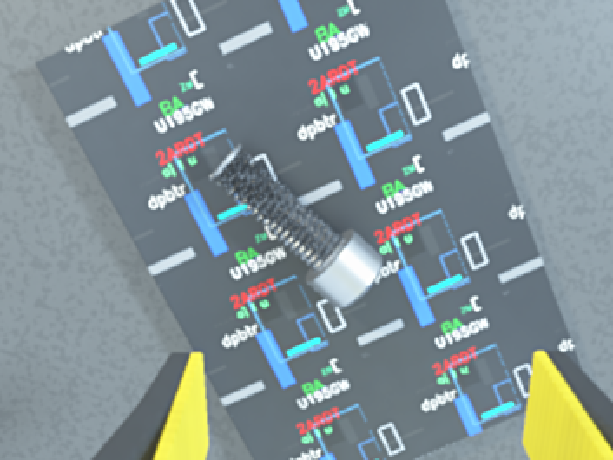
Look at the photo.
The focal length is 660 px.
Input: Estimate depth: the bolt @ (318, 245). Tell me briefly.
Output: It's 22.5 centimetres away.
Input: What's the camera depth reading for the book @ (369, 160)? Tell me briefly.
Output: Around 23.9 centimetres.
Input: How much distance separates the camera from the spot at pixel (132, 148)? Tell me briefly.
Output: I'd estimate 23.4 centimetres.
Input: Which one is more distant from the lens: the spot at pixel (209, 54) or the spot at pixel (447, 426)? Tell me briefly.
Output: The spot at pixel (447, 426) is farther.
